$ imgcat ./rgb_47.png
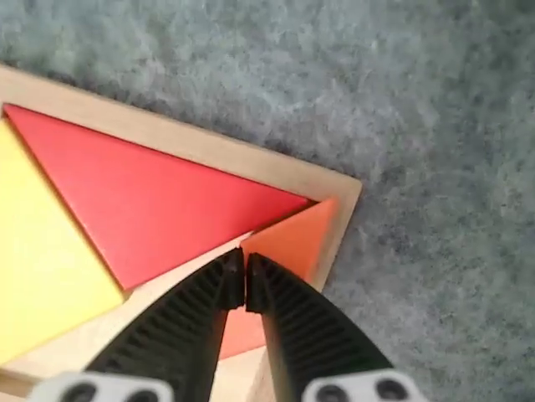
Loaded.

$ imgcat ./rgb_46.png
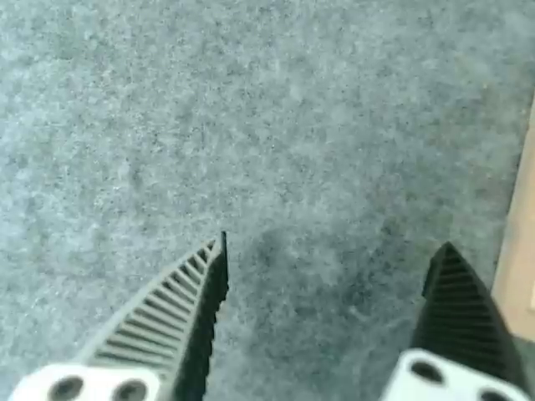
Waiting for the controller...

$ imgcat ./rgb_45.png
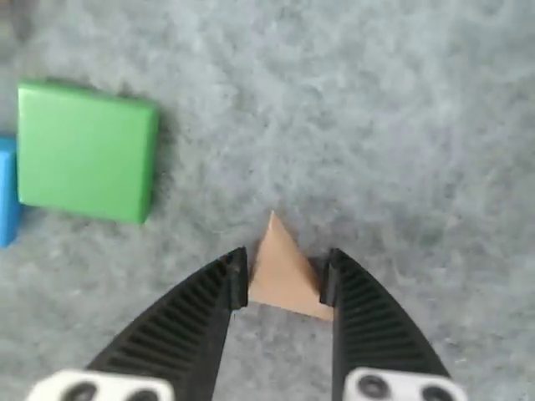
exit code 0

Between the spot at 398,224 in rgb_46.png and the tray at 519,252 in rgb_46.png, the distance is 0.05 metres.
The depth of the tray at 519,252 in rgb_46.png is 0.16 metres.
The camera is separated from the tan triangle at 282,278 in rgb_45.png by 0.13 metres.
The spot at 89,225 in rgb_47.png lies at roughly 0.12 metres from the camera.
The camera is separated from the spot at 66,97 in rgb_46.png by 0.17 metres.
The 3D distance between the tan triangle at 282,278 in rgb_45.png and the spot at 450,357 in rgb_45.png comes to 0.08 metres.
